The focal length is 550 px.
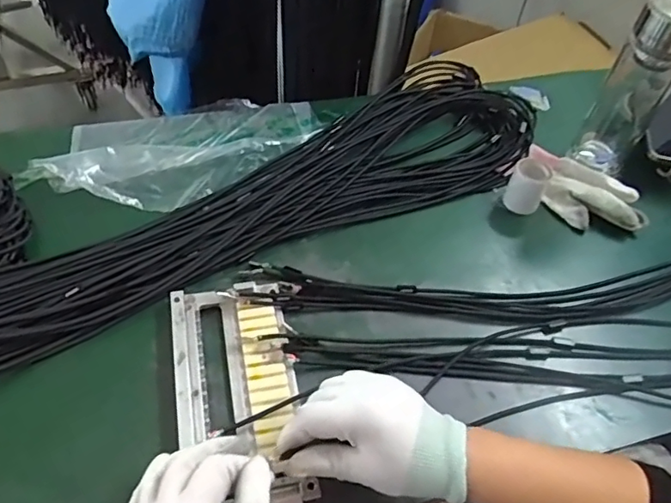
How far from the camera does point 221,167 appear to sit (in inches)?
23.75

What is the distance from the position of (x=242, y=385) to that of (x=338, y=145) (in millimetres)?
309

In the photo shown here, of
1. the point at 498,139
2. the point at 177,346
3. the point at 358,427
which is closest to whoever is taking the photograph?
the point at 358,427

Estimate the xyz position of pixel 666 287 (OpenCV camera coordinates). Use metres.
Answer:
(0.349, 0.038, 0.579)

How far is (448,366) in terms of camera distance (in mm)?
499

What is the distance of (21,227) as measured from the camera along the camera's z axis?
0.539m

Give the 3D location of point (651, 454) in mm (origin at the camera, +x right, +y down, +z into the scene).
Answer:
(264, 169, 457)

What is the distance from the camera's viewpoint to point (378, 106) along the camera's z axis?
0.696m

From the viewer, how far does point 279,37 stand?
0.803 m

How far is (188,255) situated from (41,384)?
167mm

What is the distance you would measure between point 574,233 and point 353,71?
1.113 feet

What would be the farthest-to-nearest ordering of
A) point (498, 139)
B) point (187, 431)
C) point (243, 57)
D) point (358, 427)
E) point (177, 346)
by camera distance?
1. point (243, 57)
2. point (498, 139)
3. point (177, 346)
4. point (187, 431)
5. point (358, 427)

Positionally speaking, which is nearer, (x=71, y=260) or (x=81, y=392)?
(x=81, y=392)

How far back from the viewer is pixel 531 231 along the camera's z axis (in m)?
0.606

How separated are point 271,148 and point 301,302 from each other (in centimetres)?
20.2

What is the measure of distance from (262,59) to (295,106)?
0.192 meters

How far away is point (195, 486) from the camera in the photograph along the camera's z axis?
335 millimetres

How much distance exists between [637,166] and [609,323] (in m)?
0.217

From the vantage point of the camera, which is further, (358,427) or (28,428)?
(28,428)

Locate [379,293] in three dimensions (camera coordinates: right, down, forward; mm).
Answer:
(43, 41, 536)

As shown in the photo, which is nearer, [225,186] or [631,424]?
[631,424]

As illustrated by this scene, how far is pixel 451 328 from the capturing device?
0.517 meters

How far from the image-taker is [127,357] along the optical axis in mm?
471
